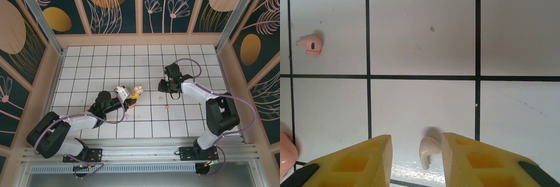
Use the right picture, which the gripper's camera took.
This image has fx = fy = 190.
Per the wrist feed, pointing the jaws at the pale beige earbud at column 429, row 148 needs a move down.
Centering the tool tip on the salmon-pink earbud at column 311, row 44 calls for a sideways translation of 4.0 in left.
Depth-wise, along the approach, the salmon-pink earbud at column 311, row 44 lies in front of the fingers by 4.4 in.
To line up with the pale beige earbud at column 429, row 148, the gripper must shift right.
